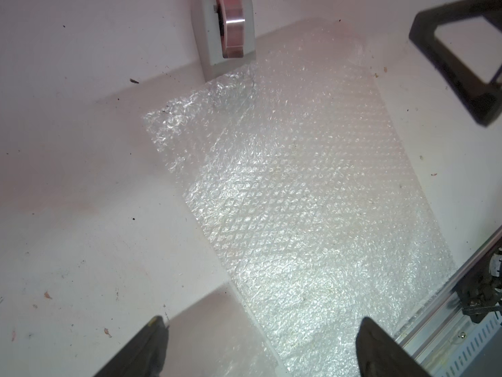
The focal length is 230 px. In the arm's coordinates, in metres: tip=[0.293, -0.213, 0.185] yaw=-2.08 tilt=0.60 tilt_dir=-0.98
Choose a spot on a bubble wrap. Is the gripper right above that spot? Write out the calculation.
Bubble wrap: pixel (281, 149)
Going straight down, the gripper lands at: (213, 258)
Offset right in the picture ~ 0.081 m
Offset up in the picture ~ 0.121 m
Picture right, in the arm's axes = (cos(yaw), sin(yaw)) = (cos(-2.08), sin(-2.08)) = (-0.487, -0.873)
Picture up, in the arm's axes = (-sin(yaw), cos(yaw)) = (0.873, -0.487)
Move = offset right * picture right + offset up * picture up = 0.081 * (-0.487, -0.873) + 0.121 * (0.873, -0.487) = (0.066, -0.130) m
Target = tip + move = (0.293, -0.213) + (0.066, -0.130) = (0.359, -0.343) m
Distance to move = sqrt(0.066**2 + (-0.130)**2) = 0.146 m
Lined up (within 0.02 m)? 0.146 >= 0.02, so no
